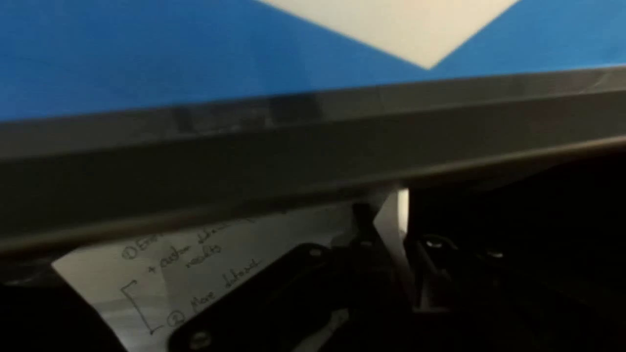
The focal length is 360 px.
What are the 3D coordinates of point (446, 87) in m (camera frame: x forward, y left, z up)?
(0.101, -0.037, 0.025)

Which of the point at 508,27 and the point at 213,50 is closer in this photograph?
the point at 213,50

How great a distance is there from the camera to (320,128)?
0.090m

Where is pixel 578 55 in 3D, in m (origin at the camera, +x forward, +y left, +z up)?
(0.113, -0.083, 0.038)

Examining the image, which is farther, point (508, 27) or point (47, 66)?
point (508, 27)

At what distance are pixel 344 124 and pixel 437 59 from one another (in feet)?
0.114

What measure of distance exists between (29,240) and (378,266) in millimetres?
85

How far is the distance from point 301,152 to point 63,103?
53 millimetres

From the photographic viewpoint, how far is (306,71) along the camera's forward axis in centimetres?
9.2

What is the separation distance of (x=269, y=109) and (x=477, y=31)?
66 mm

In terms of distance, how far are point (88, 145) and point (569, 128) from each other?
5.00 inches

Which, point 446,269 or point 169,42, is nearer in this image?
point 169,42

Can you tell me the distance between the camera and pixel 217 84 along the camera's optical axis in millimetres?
86

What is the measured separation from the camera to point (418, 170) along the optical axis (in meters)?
0.093

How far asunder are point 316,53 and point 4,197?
0.075 metres

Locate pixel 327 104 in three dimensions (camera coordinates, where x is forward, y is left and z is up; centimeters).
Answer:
(9.2, -0.3, 1.9)

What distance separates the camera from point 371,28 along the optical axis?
0.323 feet

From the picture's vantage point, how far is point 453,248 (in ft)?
0.407

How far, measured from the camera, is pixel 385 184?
9.3cm

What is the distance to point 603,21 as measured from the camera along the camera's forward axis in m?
0.116

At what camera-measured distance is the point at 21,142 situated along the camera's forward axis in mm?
75
